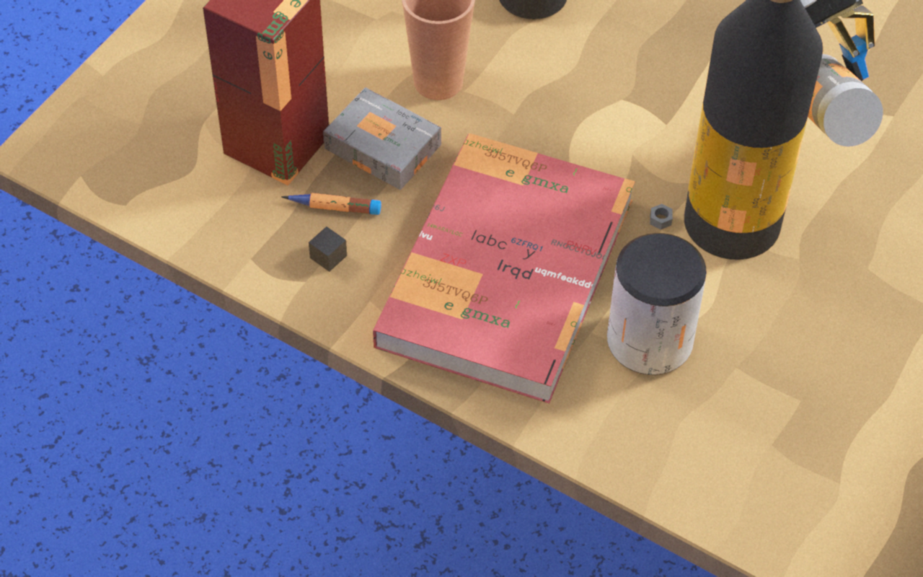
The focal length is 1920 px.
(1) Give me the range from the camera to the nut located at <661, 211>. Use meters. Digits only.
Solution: 1.73
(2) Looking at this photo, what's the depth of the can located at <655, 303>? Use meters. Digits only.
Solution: 1.55
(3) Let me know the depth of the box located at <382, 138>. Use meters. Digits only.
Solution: 1.75
